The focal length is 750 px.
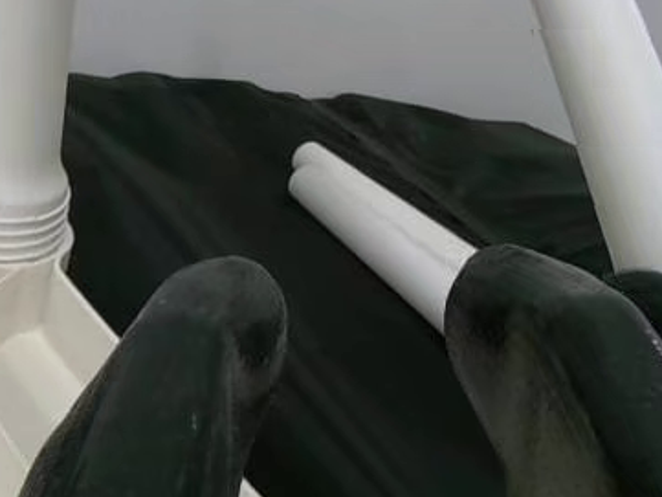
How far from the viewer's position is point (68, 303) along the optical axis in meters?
0.299

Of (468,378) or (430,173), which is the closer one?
(468,378)

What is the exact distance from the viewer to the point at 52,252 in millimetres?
307

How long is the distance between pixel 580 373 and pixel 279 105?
554 millimetres

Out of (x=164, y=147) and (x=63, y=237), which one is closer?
(x=63, y=237)

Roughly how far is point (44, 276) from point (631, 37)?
24.1 cm

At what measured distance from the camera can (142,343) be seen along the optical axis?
0.072 meters

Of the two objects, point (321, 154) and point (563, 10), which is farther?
point (321, 154)

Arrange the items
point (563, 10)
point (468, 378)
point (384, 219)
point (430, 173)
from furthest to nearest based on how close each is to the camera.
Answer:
point (430, 173) → point (384, 219) → point (563, 10) → point (468, 378)

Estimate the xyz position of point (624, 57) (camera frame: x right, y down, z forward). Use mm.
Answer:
(86, -56, 214)

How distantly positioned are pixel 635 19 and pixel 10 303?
0.254 meters

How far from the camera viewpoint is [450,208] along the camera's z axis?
55.5 cm

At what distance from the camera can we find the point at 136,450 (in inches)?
2.37

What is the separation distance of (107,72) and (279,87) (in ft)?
0.504

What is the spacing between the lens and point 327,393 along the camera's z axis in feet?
1.172

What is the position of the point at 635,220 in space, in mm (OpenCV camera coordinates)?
(86, -8, 210)

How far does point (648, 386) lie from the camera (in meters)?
0.064

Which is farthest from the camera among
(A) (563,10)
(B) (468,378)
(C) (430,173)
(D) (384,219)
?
(C) (430,173)

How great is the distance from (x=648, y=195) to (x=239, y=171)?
328mm

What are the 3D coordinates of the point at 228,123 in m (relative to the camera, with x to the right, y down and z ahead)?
(-0.078, -0.094, 0.546)

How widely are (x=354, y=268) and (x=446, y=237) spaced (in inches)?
2.37

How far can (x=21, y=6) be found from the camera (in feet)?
0.842

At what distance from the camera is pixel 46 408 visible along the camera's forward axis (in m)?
0.283
